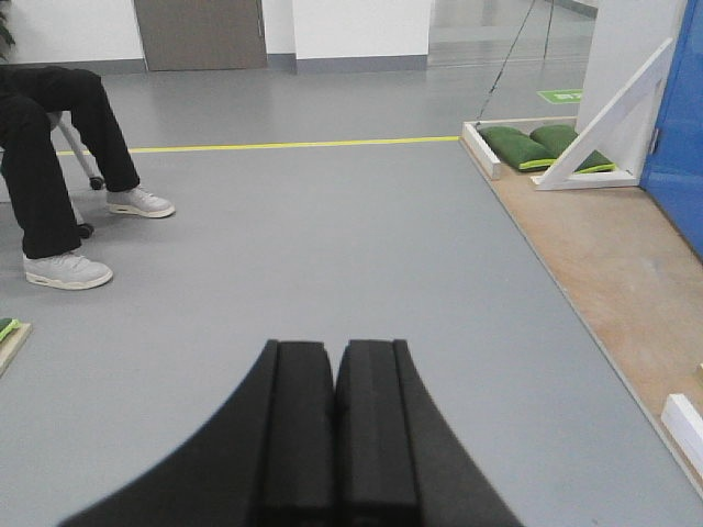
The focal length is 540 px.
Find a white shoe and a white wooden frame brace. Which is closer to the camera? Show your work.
White shoe: pixel (64, 271), depth: about 169.7 cm
White wooden frame brace: pixel (560, 178), depth: about 214.2 cm
Compare the depths: 169.7 < 214.2
Answer: white shoe
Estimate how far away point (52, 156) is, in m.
1.62
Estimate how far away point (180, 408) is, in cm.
127.0
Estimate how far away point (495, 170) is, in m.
2.25
